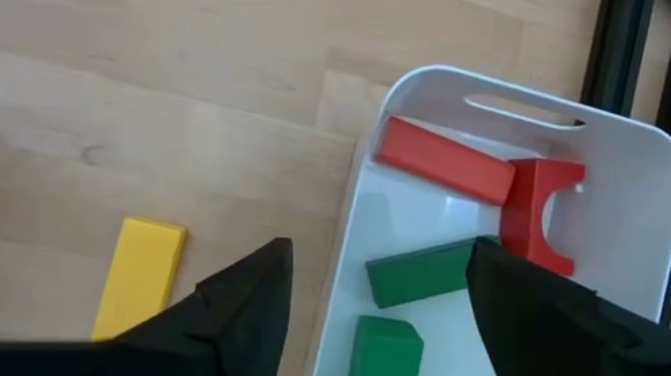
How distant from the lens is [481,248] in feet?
0.324

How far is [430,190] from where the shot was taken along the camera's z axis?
0.251 meters

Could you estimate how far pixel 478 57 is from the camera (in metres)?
0.255

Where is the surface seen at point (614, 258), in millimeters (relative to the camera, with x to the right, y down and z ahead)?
(137, 34, 210)

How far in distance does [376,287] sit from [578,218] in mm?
119

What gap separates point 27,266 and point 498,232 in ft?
0.848

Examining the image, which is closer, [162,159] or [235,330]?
[235,330]

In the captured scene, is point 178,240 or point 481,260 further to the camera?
point 178,240

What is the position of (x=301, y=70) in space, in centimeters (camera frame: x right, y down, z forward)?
(-1.9, -6.6, 24.3)

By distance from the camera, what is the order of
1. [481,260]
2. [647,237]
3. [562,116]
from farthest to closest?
[562,116]
[647,237]
[481,260]

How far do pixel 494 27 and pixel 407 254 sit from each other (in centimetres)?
14.5

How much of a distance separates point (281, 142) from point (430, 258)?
0.104 metres

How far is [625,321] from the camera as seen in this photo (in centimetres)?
6.5

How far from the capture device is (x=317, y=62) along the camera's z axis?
0.800ft

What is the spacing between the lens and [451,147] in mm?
237

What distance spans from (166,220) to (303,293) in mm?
84

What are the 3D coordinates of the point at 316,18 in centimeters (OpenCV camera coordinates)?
(-1.0, -9.6, 24.3)

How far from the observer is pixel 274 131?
0.795 ft

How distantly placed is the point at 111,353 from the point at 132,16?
239 millimetres

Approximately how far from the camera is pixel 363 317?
0.244m

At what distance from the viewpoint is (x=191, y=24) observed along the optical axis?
9.23 inches

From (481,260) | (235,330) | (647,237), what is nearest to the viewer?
(235,330)
